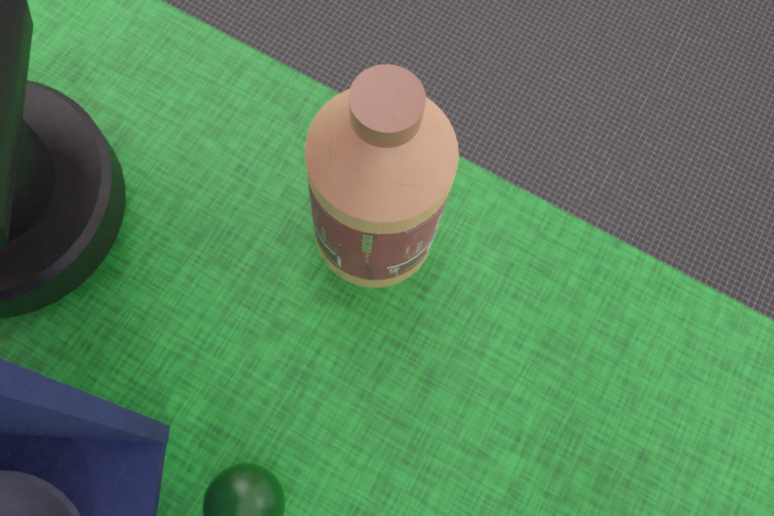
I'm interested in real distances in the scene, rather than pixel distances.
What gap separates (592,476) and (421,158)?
0.201m

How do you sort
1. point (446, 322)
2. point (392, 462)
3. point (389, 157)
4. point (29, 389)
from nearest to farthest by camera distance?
point (29, 389) → point (389, 157) → point (392, 462) → point (446, 322)

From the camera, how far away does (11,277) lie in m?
0.367

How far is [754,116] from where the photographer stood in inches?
46.04

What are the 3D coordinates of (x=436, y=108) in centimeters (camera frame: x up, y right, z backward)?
(6.7, 2.2, -32.7)

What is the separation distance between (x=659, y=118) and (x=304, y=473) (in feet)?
3.200

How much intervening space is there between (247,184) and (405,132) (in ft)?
0.562

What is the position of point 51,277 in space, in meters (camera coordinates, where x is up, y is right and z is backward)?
(-0.010, -0.172, -0.372)

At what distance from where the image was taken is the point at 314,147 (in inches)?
12.45

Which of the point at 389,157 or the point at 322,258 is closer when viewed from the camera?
the point at 389,157

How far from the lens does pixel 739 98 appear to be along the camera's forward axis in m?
1.178

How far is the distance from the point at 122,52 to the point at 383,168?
0.787 feet

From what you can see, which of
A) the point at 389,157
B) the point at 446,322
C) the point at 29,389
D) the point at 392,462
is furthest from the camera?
the point at 446,322

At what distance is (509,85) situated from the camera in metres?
1.164

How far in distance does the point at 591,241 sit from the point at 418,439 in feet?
0.503

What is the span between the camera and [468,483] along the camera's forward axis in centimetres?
38.1

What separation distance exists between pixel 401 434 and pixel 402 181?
15.1cm

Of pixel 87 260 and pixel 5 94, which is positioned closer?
pixel 5 94

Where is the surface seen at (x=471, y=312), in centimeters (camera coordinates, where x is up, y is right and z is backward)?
(-3.1, 4.7, -41.0)

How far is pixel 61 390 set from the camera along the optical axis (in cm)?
23.7

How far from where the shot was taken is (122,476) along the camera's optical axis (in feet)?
1.196

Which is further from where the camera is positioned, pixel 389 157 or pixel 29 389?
pixel 389 157

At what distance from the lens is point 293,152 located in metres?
0.435
